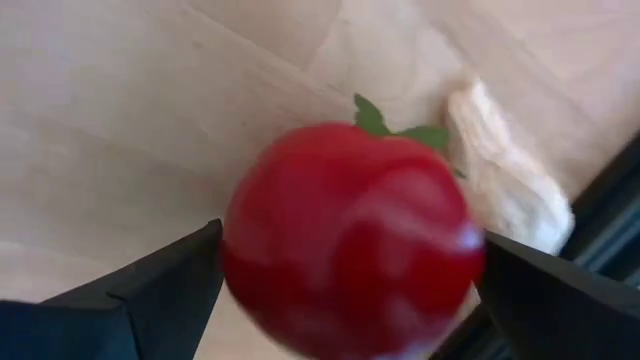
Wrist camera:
Question: Does the white garlic bulb at (x=505, y=170) sit sideways between the red tomato at (x=350, y=240) and the image's right edge?
Answer: Yes

Question: Which image direction, left or right, takes a centred tool away from the white garlic bulb at (x=505, y=170)?
Answer: Left

Question: To make the red tomato at (x=350, y=240) as far from the camera as the white garlic bulb at (x=505, y=170), which way would the red tomato at (x=350, y=240) need to move, toward the camera or away from the camera?
Answer: Away from the camera

